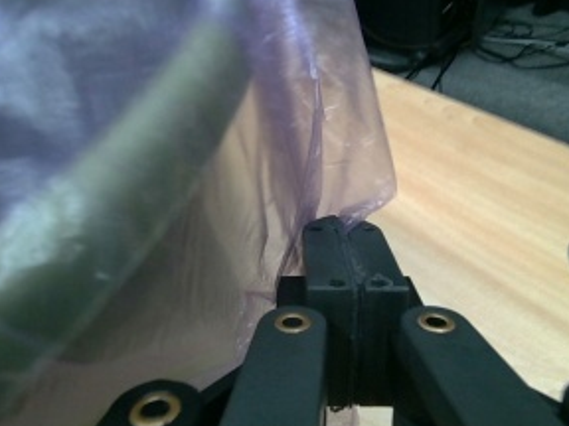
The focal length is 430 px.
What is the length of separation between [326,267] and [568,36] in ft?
6.38

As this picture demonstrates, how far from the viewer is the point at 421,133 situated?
35.0 cm

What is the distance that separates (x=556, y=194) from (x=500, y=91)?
1.32 metres

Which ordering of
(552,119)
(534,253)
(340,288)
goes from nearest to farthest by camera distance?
(340,288)
(534,253)
(552,119)

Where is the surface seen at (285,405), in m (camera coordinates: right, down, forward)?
(0.000, 0.023, 0.051)

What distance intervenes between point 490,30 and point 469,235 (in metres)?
1.64

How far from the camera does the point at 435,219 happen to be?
0.942ft

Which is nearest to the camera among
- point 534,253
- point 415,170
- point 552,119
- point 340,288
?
point 340,288

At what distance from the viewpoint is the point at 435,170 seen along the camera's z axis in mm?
319

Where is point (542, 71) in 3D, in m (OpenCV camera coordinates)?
(0.900, -0.493, 1.461)

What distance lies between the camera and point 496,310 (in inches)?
9.33

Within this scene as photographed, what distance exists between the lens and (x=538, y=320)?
22.9 cm

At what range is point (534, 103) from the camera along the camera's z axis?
135.5 centimetres

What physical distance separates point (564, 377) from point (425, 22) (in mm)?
1434

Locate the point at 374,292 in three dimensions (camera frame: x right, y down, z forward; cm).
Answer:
(1.6, 1.4, 7.7)

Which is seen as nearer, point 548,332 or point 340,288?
point 340,288

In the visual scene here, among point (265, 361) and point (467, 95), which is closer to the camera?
point (265, 361)

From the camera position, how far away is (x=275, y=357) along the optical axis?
0.06 m

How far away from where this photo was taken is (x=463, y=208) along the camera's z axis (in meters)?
0.29

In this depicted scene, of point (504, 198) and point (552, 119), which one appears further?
point (552, 119)

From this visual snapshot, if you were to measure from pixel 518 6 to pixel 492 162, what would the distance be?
1860 millimetres

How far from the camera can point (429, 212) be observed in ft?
0.96

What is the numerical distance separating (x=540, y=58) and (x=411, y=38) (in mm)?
490
